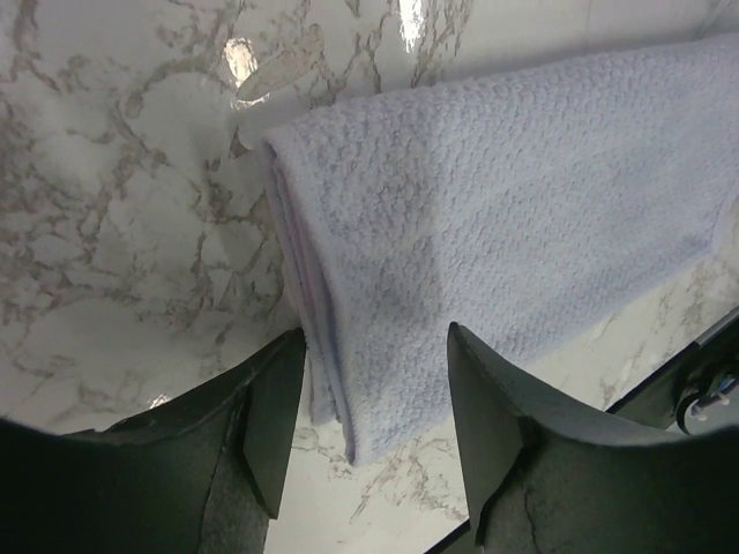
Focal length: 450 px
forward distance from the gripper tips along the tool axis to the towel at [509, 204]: 1.5 in
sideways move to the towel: 1.9 in right
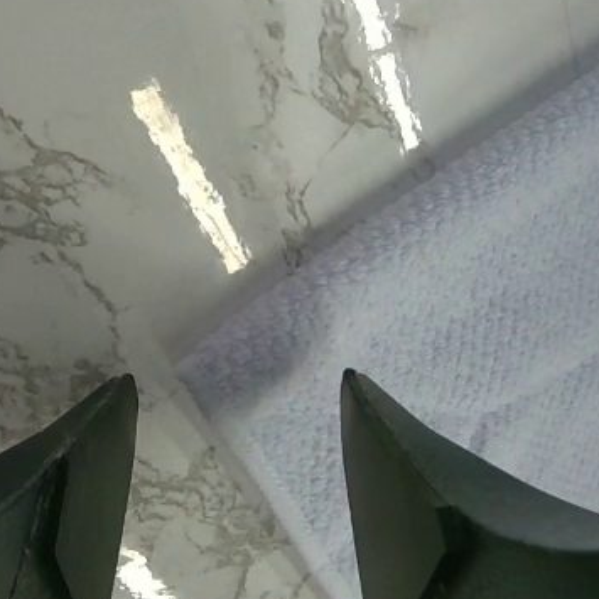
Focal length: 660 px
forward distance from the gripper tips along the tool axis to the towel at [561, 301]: 1.9 in
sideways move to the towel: 3.9 in right
